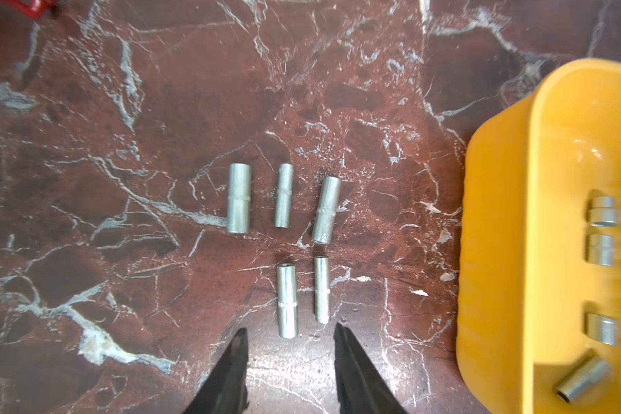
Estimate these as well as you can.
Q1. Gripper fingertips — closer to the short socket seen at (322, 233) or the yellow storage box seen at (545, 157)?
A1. short socket

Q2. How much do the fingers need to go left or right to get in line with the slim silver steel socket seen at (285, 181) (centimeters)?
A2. 0.6 left

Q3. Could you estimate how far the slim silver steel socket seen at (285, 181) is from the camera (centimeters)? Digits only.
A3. 17.7

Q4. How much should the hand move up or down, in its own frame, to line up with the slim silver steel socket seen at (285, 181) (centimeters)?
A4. 2.3 up

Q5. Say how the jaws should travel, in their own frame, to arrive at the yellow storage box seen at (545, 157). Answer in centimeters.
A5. 23.0 right, 3.0 up and 14.4 forward

